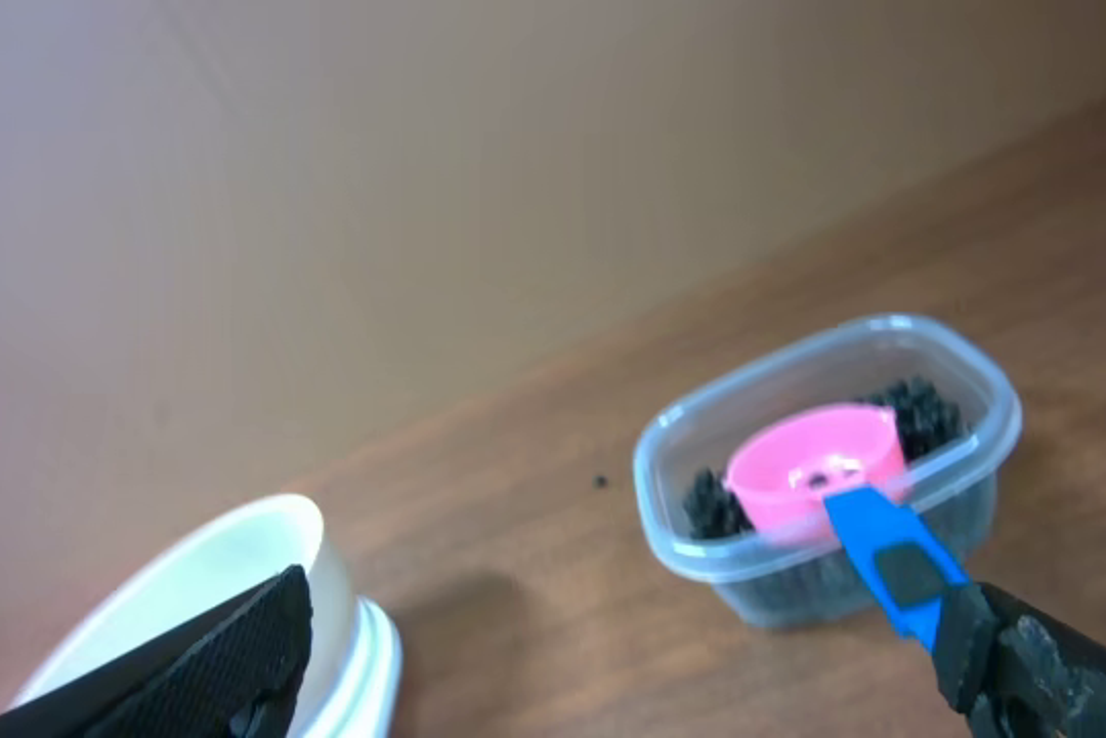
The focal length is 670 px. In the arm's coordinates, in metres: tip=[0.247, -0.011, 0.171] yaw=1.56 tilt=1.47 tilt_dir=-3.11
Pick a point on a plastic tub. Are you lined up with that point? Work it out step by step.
Plastic tub: pixel (789, 583)
Where the gripper would land if it went straight down: below the picture
Gap right in the picture ≈ 0.003 m
Gap up in the picture ≈ 0.122 m
Picture right, in the arm's axes = (cos(yaw), sin(yaw)) = (cos(1.56), sin(1.56)) = (0.011, 1.000)
Picture up, in the arm's axes = (-sin(yaw), cos(yaw)) = (-1.000, 0.011)
Move = gap right * picture right + gap up * picture up = 0.003 * (0.011, 1.000) + 0.122 * (-1.000, 0.011) = (-0.122, 0.004) m
Goal = tip + move = (0.247, -0.011) + (-0.122, 0.004) = (0.125, -0.007) m
Length of the move = sqrt((-0.122)^2 + 0.004^2) = 0.122 m
Lined up (within 0.02 m)? 0.122 >= 0.02, so no
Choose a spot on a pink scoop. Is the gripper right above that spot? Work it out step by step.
Pink scoop: pixel (826, 452)
Where the gripper would land if it went straight down: below the picture
Gap right in the picture ≈ 0.035 m
Gap up in the picture ≈ 0.186 m
Picture right, in the arm's axes = (cos(yaw), sin(yaw)) = (cos(1.56), sin(1.56)) = (0.011, 1.000)
Picture up, in the arm's axes = (-sin(yaw), cos(yaw)) = (-1.000, 0.011)
Move = gap right * picture right + gap up * picture up = 0.035 * (0.011, 1.000) + 0.186 * (-1.000, 0.011) = (-0.186, 0.037) m
Goal = tip + move = (0.247, -0.011) + (-0.186, 0.037) = (0.061, 0.026) m
Length of the move = sqrt((-0.186)^2 + 0.037^2) = 0.190 m
Lined up (within 0.02 m)? 0.190 >= 0.02, so no
